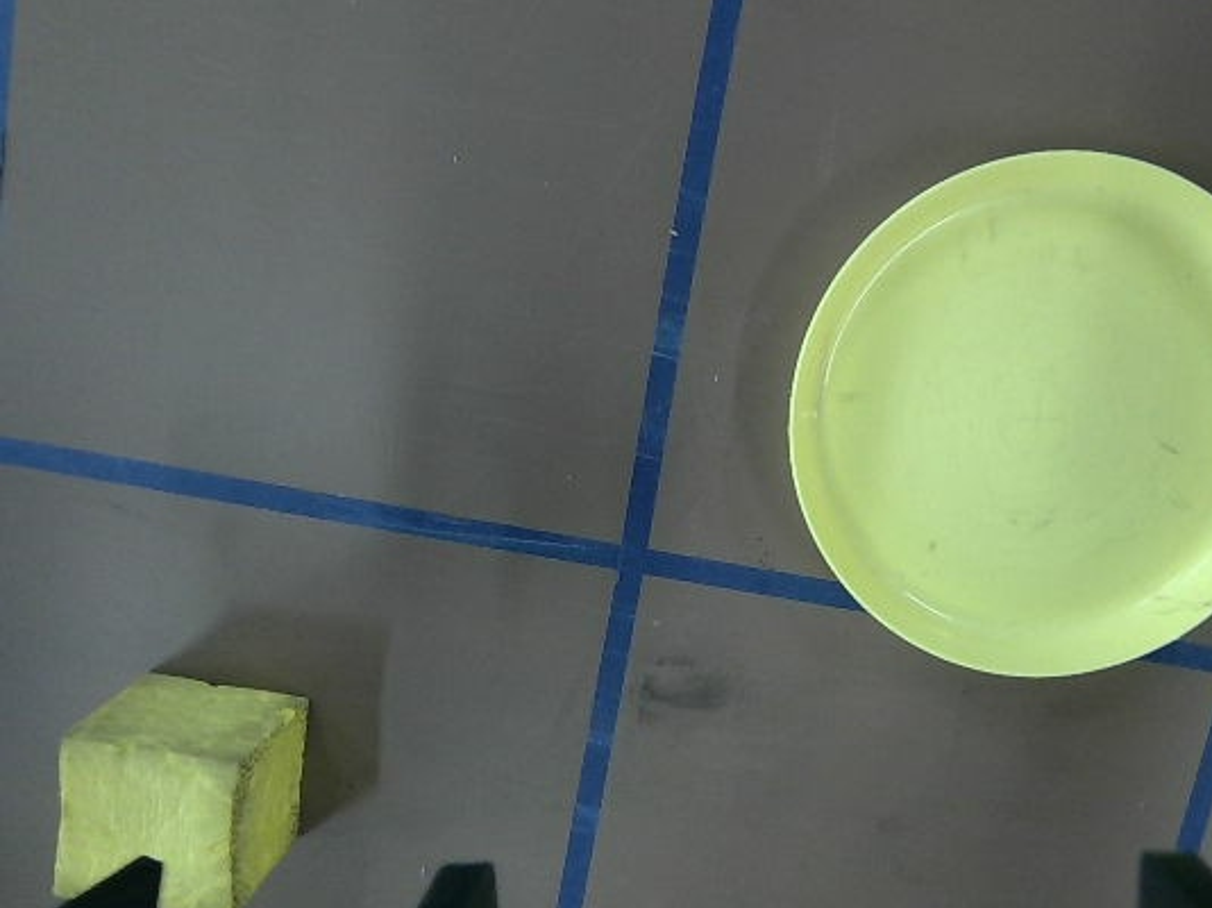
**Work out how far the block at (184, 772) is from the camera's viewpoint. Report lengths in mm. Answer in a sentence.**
The block at (184, 772) appears at a camera distance of 343 mm.

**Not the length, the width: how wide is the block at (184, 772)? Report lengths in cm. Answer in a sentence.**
Width-wise, the block at (184, 772) comes in at 8 cm.

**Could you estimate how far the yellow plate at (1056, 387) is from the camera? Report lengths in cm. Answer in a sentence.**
Seen from the camera, the yellow plate at (1056, 387) lies at a depth of 38 cm.

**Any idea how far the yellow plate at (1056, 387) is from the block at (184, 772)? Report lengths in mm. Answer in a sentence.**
The distance of the yellow plate at (1056, 387) from the block at (184, 772) is about 326 mm.

